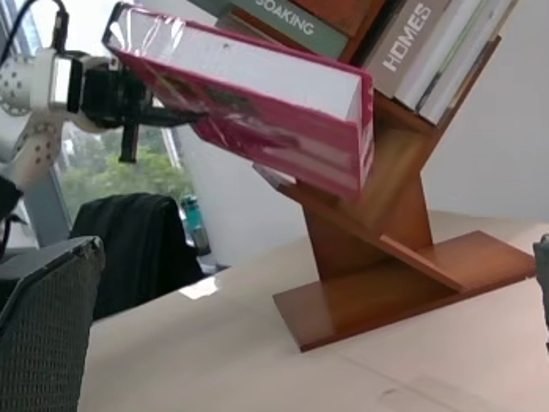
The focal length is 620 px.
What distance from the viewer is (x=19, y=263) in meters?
0.086

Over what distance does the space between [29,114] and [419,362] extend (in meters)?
0.399

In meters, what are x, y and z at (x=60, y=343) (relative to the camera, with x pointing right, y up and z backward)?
(-0.029, -0.019, -0.084)

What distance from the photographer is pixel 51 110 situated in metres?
0.532

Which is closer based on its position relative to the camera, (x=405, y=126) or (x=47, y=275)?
(x=47, y=275)

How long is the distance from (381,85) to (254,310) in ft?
1.008

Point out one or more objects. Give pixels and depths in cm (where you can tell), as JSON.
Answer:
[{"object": "wooden bookshelf", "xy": [395, 241]}, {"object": "magenta book", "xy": [246, 98], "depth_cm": 40.2}]

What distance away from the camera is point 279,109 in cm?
39.4

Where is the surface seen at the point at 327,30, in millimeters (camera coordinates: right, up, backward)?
(45, 150, -525)

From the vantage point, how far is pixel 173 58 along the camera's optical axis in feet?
1.334

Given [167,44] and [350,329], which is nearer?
[167,44]

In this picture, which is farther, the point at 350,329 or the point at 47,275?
the point at 350,329

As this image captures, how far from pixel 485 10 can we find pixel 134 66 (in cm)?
32.1

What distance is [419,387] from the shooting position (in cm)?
48.0

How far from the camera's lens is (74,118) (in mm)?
551

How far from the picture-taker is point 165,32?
411mm

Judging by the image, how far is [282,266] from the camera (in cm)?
87.6

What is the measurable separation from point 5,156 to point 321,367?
340 mm
